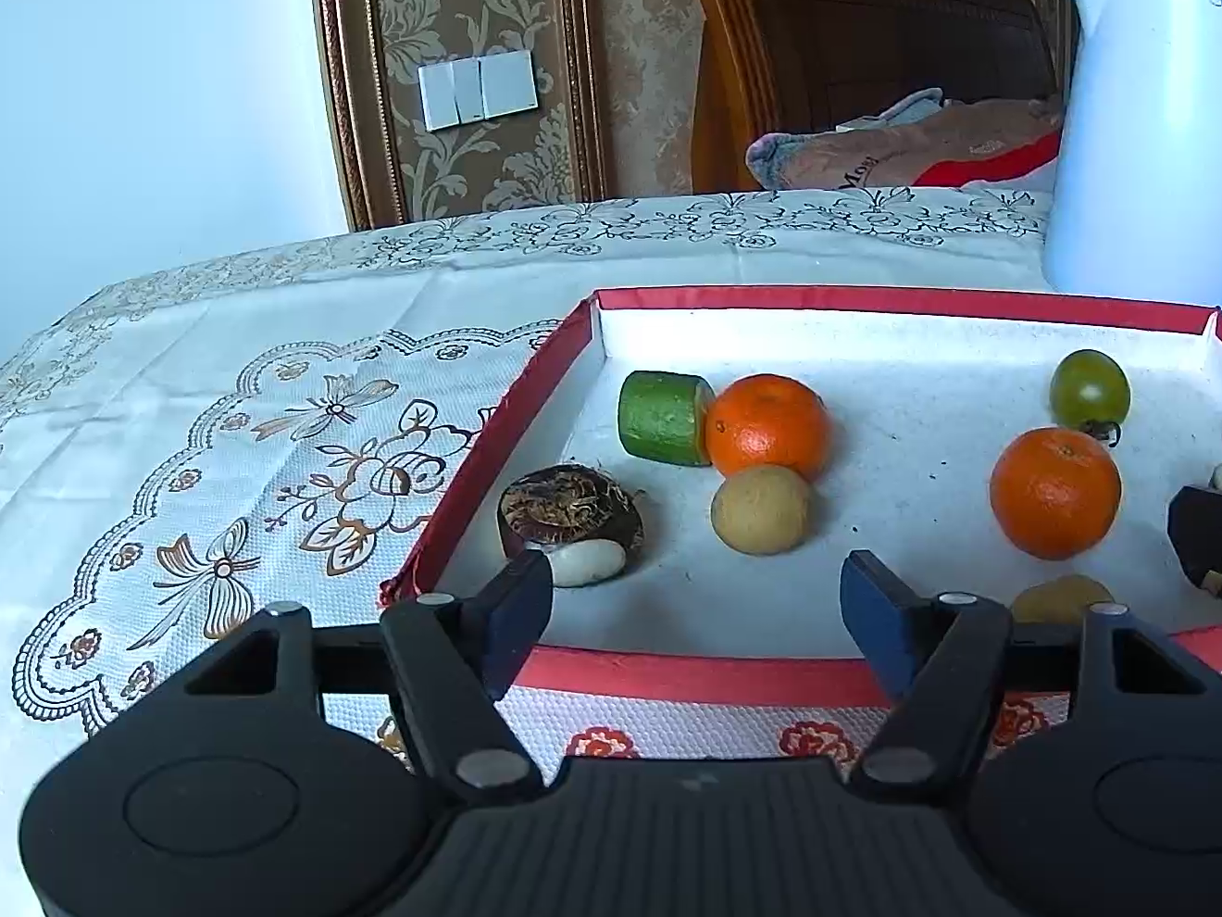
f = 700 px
If a visual-servo error is the tan round fruit at pixel <763, 507>'s pixel position minus the orange at pixel <1056, 485>'s, does the x part of that error point left or right?
a. left
b. right
Answer: a
If the arm must stay on the far side of the orange at pixel <1056, 485> from the tan round fruit at pixel <763, 507>, which side of the orange at pixel <1056, 485> should it be on, left or right?
a. left
b. right
Answer: b
If the tray at pixel <928, 381> gets towed away from the middle of the image, which side goes first, right or left?
a. left
b. right
Answer: b
